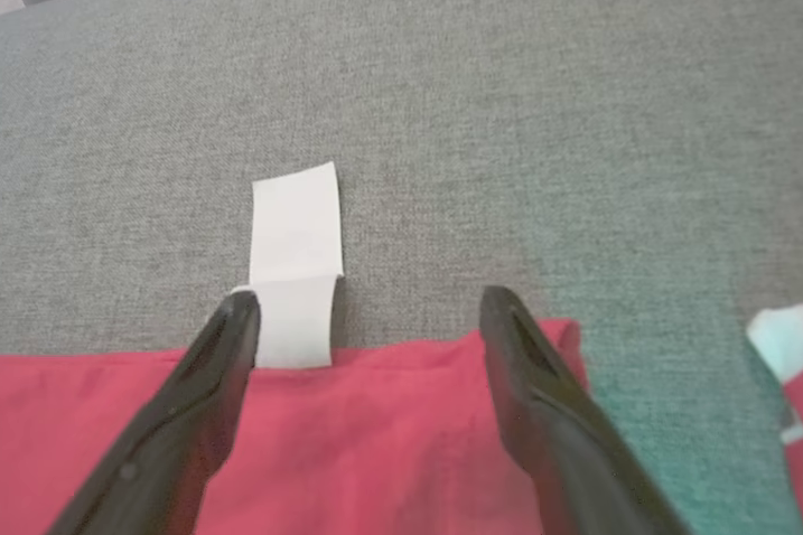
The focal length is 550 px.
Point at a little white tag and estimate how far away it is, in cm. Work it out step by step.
Position in the image: (296, 263)
Endpoints: (250, 265), (343, 265)
Size in pixels = 343 - 250 = 93 px
Actual size ≈ 2.5 cm
Depth = focal length · actual size / size in pixels = 550 · 2.5 / 93 = 14.8 cm
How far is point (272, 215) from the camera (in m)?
0.151
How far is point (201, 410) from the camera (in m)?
0.079
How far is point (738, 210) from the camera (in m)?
0.121
